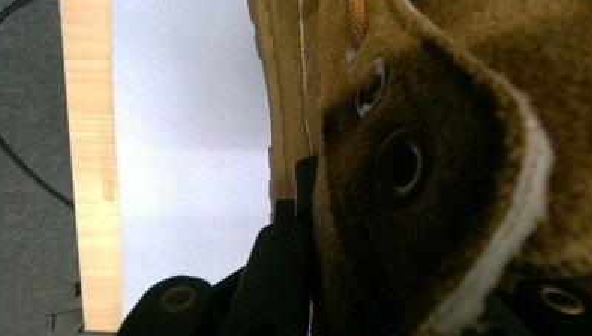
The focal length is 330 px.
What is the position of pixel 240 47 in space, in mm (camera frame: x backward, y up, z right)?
(-313, 116, -53)

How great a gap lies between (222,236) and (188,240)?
3.5 cm

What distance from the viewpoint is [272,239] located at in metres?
0.083

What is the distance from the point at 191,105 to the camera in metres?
0.316

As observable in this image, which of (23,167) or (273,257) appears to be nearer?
(273,257)

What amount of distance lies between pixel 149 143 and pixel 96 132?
0.056 meters

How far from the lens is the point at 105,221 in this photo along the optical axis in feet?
1.114

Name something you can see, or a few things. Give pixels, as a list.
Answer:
- suede collar [435, 174]

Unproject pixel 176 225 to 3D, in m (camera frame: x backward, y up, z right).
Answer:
(-0.335, -0.059, -0.123)

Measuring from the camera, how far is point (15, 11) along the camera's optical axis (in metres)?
0.808

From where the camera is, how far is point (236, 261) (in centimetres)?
35.2

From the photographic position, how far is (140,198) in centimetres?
32.5

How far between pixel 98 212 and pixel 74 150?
6.6 centimetres

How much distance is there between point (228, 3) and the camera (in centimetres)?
30.4

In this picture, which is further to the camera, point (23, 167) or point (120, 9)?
point (23, 167)

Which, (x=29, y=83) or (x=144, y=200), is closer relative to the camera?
(x=144, y=200)

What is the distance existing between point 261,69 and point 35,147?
854 millimetres

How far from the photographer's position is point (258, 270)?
72 mm
